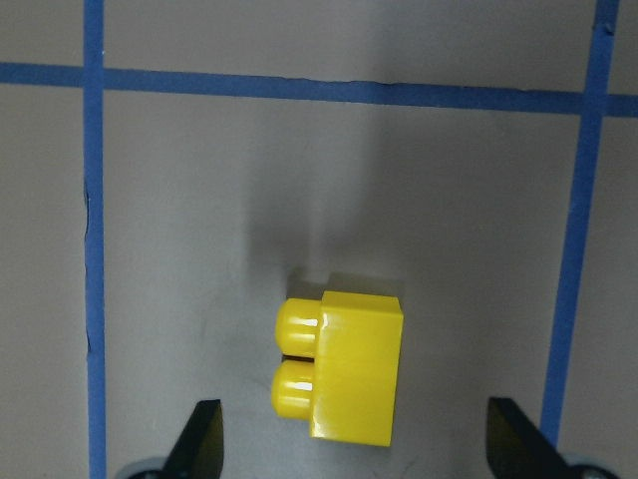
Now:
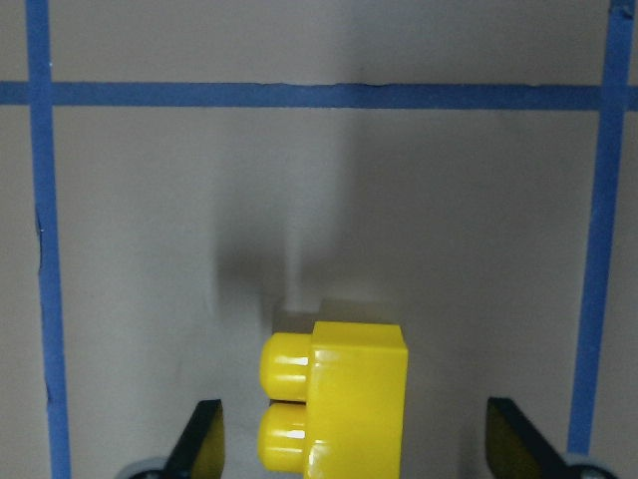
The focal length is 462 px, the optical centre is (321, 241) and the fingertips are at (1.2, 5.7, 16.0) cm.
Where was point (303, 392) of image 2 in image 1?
[312, 349]
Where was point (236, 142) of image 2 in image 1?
[262, 129]
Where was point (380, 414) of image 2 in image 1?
[377, 369]
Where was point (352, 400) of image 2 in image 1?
[353, 357]
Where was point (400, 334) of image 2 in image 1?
[397, 304]
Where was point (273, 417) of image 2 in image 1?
[285, 370]
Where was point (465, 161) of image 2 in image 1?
[461, 155]
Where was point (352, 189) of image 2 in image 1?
[362, 175]
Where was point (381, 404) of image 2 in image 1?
[377, 361]
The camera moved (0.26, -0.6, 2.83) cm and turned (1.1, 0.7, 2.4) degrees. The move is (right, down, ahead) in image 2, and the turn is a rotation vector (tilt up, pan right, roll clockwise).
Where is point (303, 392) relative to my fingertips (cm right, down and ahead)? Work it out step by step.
Match in image 1: (312, 349)
Lens distortion: small
Corrected for the turn = (312, 349) rotated by (-1.1, -0.7, -2.4) degrees = (311, 359)
Shift in y = 359 - 392 = -33 px
Pixels from centre = 359 - 241 = 118 px
Depth = (focal length * move down - pixels from centre * move ahead) / shift = (462 * (-0.6) - 118 * 2.83) / (-33) = (-277.2 - 333.94) / (-33) = -611.14 / (-33) = 18.5 cm
Right of the camera = (x - centre x) * depth / focal length = (303 - 321) * 18.5 / 462 = -0.7 cm
Down from the camera = (y - centre y) * depth / focal length = (392 - 241) * 18.5 / 462 = 6.0 cm
From the fingertips = (right, down, depth) - fingertips = (-0.7, 6.0, 18.5) - (1.2, 5.7, 16.0) = (-1.9, 0.3, 2.5) cm
Is that point where the fingertips would close? no
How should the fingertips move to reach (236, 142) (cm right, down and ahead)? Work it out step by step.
Match in image 1: (262, 129)
Lens distortion: small
Corrected for the turn = (262, 129) rotated by (-1.1, -0.7, -2.4) degrees = (252, 141)
Shift in x = 252 - 236 = 16 px
Pixels from centre = 252 - 321 = -69 px
Depth = (focal length * move right - pixels from centre * move ahead) / shift = (462 * 0.26 - (-69) * 2.83) / 16 = (120.12 - (-195.27)) / 16 = 315.39 / 16 = 19.7 cm
Right of the camera = (x - centre x) * depth / focal length = (236 - 321) * 19.7 / 462 = -3.6 cm
Down from the camera = (y - centre y) * depth / focal length = (142 - 241) * 19.7 / 462 = -4.2 cm
From the fingertips = (right, down, depth) - fingertips = (-3.6, -4.2, 19.7) - (1.2, 5.7, 16.0) = (-4.8, -9.9, 3.7) cm
Is that point where the fingertips would close? no
